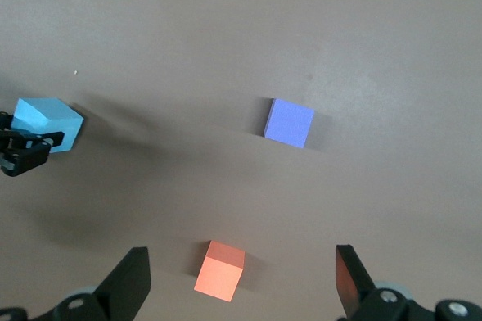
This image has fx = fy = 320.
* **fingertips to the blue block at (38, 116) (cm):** 40
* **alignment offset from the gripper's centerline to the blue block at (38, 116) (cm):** 29 left, 6 up
